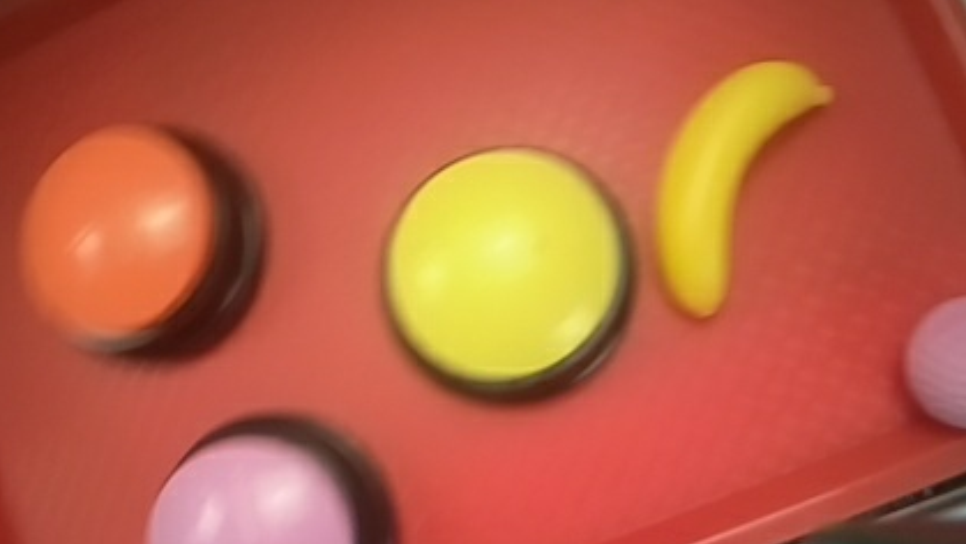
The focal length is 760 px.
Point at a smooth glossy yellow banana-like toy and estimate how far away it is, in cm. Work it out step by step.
Pixel: (736, 118)
Edge pixels: (666, 282), (783, 62)
Size in pixels = sqrt((783 - 666)**2 + (282 - 62)**2) = 249 px
True size ~ 8.4 cm
Distance from the camera = focal length * true size / size in pixels = 760 * 8.4 / 249 = 25.6 cm
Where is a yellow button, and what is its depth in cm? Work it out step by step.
Pixel: (510, 263)
Edge pixels: (388, 269), (628, 269)
Size in pixels = 628 - 388 = 240 px
True size ~ 7.6 cm
Distance from the camera = focal length * true size / size in pixels = 760 * 7.6 / 240 = 24.1 cm
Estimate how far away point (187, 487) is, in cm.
24.9
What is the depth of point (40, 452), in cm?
28.7
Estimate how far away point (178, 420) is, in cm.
28.2
